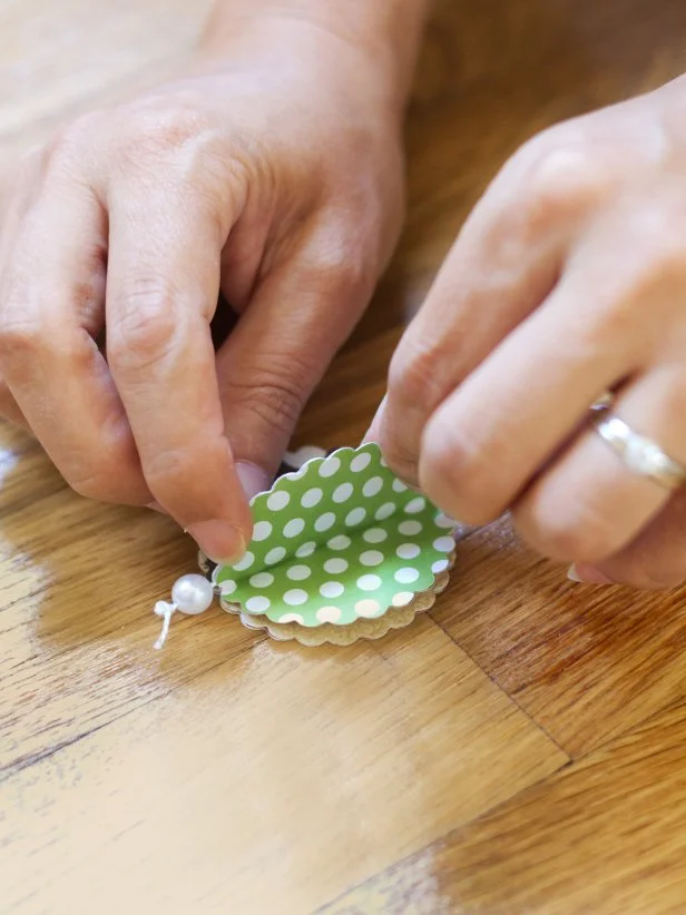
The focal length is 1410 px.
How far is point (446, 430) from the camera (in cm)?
22.2
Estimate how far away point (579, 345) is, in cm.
21.4
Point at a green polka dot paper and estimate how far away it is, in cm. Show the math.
Location: (337, 544)
Edges: (215, 582), (444, 515)
Apparent span = √((444 − 215)² + (582 − 515)²) = 239 px
Real span ≈ 4.6 cm
Distance = focal length × real span / apparent span = 1410 × 4.6 / 239 = 27.1 cm
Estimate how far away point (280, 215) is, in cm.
29.5
